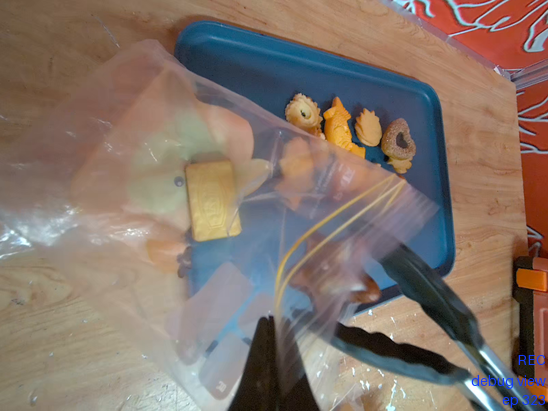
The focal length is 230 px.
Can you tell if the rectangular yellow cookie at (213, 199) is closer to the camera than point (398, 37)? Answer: yes
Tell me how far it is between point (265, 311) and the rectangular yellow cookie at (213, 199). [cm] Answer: about 9.7 cm
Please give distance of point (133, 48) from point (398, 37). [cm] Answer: about 35.5 cm
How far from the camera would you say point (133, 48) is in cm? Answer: about 17.7 cm
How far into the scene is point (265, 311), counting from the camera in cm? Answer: about 19.3 cm
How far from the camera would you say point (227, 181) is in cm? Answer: about 19.2 cm
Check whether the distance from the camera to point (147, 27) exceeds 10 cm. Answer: yes
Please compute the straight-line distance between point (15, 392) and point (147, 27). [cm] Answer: about 24.7 cm
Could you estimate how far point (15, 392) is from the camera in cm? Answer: about 14.3 cm
